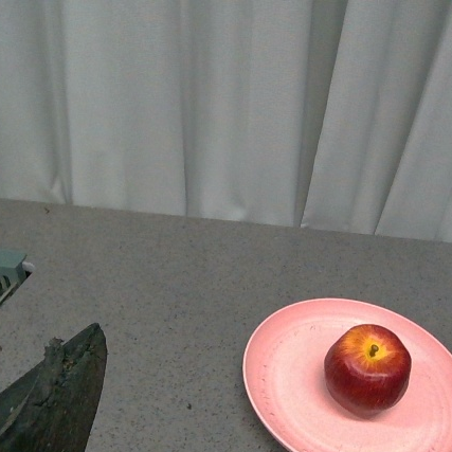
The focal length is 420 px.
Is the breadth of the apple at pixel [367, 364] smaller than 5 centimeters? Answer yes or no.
no
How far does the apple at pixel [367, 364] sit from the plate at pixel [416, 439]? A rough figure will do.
9 centimeters
